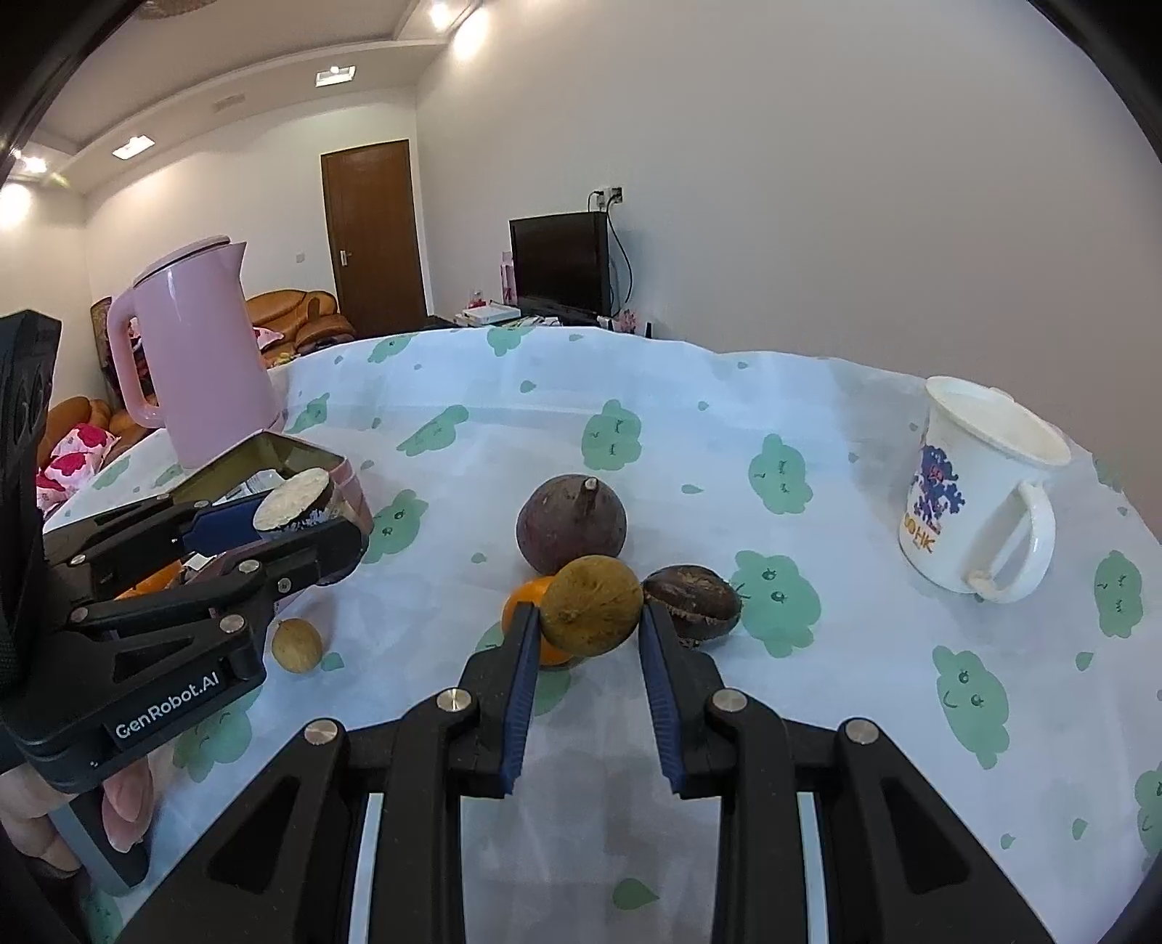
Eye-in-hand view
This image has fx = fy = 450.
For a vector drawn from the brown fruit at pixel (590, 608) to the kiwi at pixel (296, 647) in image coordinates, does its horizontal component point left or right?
left
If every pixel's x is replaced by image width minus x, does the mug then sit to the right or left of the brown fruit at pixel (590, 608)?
left
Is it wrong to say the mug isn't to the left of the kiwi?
no
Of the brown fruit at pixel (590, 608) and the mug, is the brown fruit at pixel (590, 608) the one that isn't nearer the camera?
no
